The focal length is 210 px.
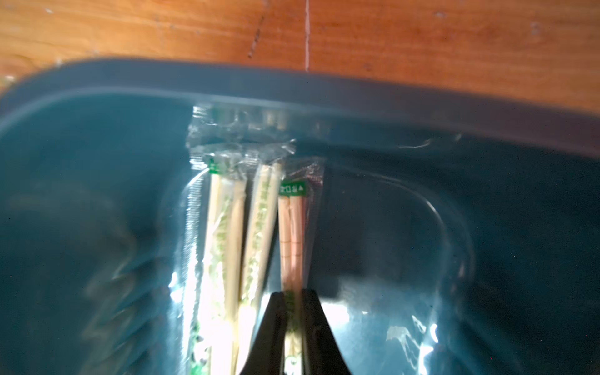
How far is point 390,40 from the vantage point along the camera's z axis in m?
0.091

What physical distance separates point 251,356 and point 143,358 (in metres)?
0.088

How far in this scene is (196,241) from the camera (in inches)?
4.10

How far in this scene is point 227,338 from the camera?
105 millimetres

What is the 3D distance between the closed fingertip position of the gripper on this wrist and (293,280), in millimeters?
9

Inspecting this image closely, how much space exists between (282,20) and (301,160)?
5.9 cm

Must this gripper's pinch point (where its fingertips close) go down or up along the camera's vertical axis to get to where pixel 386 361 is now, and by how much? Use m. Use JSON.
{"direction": "down", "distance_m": 0.034}

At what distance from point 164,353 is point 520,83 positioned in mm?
207

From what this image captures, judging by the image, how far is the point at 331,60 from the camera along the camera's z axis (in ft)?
0.308

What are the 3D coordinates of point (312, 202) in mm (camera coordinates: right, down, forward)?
(9, 8, 98)

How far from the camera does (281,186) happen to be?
0.096m

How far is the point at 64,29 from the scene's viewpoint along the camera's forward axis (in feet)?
0.343

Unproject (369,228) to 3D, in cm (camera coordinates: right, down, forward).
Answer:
(3.6, 2.0, 9.8)

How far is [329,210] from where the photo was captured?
0.098 m

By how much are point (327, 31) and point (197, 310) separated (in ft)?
0.460

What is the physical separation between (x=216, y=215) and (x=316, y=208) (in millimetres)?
47

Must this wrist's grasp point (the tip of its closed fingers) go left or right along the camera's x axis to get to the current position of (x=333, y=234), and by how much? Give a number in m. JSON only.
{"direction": "right", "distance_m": 0.018}

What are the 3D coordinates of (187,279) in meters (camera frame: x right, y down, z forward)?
(-0.055, 0.046, 0.108)

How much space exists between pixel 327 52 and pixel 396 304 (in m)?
0.115

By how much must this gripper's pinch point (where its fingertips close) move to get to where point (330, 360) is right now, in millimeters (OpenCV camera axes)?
(10, -4, -36)

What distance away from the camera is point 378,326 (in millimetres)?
104

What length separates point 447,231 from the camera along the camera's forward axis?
0.306ft
